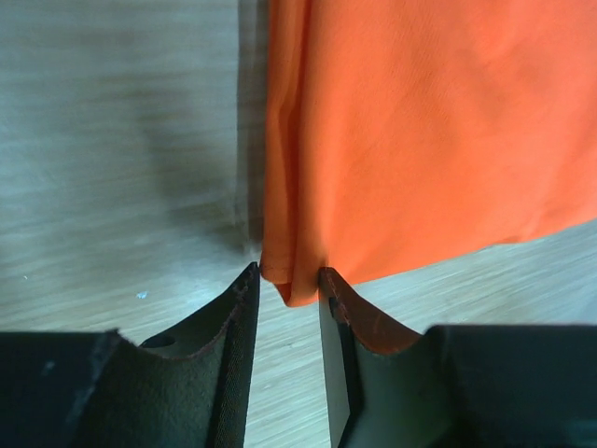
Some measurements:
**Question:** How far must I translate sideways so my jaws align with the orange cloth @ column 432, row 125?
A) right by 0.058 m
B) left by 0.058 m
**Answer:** A) right by 0.058 m

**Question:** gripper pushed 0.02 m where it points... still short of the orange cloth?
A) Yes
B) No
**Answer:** A) Yes

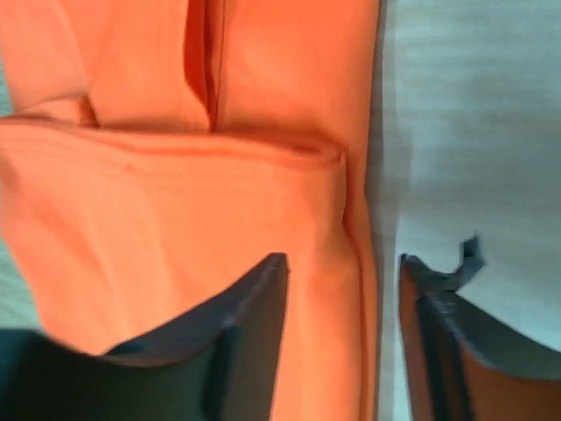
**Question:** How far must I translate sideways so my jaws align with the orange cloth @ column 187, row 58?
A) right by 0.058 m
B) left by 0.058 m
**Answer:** B) left by 0.058 m

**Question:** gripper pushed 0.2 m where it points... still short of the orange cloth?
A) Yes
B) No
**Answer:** B) No

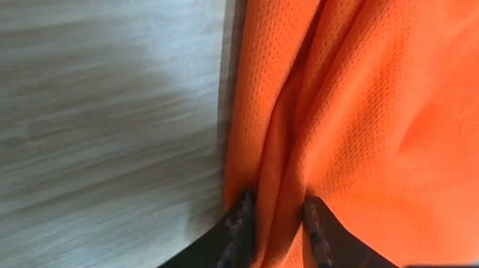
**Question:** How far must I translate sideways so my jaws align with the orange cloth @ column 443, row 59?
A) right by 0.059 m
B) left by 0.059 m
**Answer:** A) right by 0.059 m

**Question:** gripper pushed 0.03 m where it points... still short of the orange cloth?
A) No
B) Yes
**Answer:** B) Yes

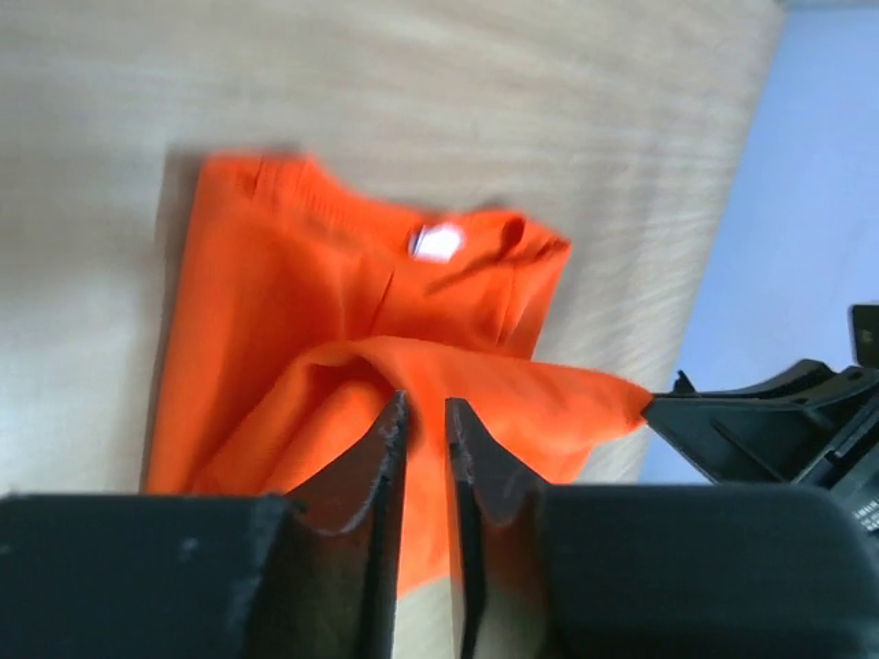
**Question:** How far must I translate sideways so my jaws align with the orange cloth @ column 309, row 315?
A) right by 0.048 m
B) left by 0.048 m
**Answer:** B) left by 0.048 m

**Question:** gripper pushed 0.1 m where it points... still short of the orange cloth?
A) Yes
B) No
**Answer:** B) No

